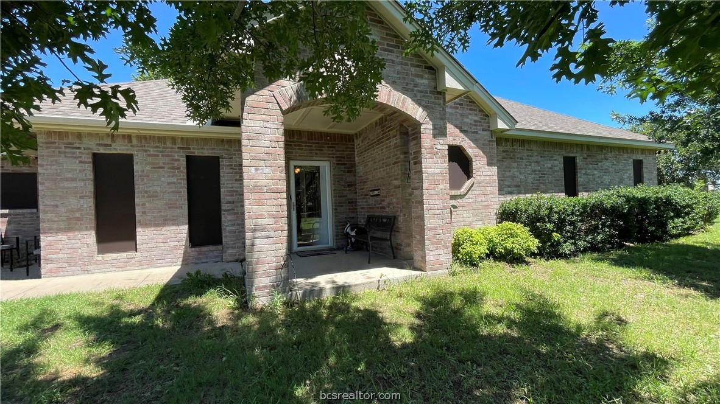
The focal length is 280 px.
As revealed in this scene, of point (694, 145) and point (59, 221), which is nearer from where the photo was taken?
point (59, 221)

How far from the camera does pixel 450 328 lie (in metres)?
3.33

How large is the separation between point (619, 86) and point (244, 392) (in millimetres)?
7470

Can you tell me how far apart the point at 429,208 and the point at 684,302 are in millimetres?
3681

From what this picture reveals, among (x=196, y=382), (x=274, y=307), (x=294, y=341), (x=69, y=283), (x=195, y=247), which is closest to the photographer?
(x=196, y=382)

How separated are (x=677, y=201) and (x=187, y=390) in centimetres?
1196

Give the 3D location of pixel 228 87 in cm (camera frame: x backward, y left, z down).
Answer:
(-292, 136, -118)

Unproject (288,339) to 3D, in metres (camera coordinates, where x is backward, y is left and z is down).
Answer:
(-3.18, 0.80, 1.54)

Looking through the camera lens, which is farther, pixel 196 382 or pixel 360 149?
pixel 360 149

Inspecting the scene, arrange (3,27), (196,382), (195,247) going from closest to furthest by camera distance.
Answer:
(3,27) < (196,382) < (195,247)

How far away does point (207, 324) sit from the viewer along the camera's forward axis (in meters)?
3.58

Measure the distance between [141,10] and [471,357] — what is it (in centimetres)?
410

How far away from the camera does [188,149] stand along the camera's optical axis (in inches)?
269

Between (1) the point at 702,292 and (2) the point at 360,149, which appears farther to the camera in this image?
(2) the point at 360,149

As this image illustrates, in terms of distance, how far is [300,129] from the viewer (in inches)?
295

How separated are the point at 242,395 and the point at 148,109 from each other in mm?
7119

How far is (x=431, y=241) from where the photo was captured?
5160 millimetres

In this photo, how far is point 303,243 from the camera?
779 cm

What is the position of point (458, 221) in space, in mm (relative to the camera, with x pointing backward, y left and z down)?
(-7199, -2516, 503)

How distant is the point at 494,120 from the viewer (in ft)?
24.7

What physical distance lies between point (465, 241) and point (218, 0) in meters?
5.51

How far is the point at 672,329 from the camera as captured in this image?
126 inches

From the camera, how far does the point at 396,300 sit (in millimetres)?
4180
